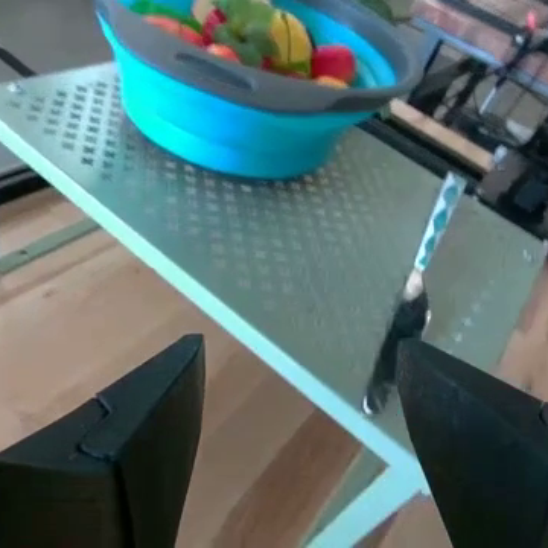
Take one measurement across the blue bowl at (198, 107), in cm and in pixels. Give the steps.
Actual span ≈ 15.9 cm
Opposite edges: (121, 89), (410, 89)
Apparent span = 410 - 121 = 289 px
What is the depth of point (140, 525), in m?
0.07
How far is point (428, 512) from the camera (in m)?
0.35
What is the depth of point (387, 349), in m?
0.23
